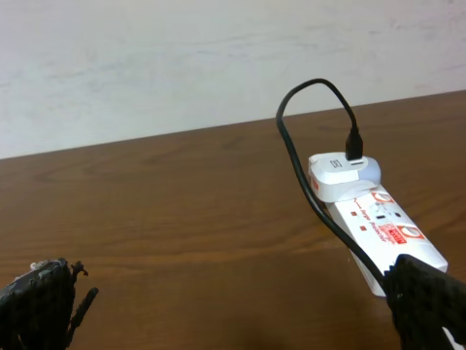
hmm, the white adapter at pixel (x=343, y=179)... left of my hand or right?
A: right
B: left
A: right
how far ahead along the gripper direction is the white adapter at pixel (x=343, y=179)
A: 22.3 centimeters
B: 12.6 centimeters
C: 4.0 centimeters
D: 7.1 centimeters
A: 22.3 centimeters
